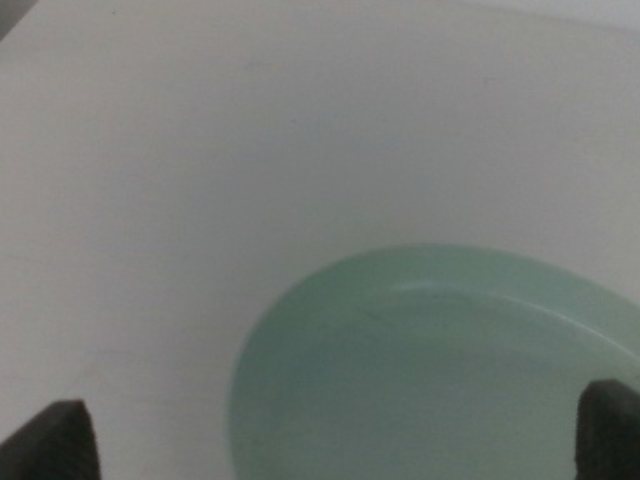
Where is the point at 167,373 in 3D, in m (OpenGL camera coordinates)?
(-0.054, -0.047, -0.278)

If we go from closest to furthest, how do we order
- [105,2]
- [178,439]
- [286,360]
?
[178,439], [286,360], [105,2]

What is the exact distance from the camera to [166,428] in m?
0.26

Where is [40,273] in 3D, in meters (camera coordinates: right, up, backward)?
(-0.110, -0.013, -0.311)

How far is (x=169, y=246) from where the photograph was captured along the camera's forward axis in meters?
0.33

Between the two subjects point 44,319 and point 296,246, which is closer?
point 44,319

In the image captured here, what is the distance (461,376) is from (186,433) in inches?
4.09

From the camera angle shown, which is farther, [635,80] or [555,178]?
[635,80]

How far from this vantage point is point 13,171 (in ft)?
1.19

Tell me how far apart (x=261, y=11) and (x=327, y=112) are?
138mm

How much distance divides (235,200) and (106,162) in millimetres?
66

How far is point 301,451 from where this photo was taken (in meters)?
0.26

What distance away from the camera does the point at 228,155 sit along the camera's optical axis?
39.5 centimetres

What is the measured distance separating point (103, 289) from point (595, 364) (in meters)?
0.19

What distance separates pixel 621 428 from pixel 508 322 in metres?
0.22

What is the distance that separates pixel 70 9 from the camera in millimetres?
503

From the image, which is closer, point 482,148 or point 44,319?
point 44,319

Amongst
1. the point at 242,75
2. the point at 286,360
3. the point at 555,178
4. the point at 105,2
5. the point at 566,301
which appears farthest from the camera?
the point at 105,2

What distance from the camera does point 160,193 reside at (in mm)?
362

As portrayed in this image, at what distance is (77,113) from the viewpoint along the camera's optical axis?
16.05 inches

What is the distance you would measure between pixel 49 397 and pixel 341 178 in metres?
0.18

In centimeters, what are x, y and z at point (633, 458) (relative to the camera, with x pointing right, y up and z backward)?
(3.9, -2.7, -9.8)

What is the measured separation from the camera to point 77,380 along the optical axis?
27.2 centimetres
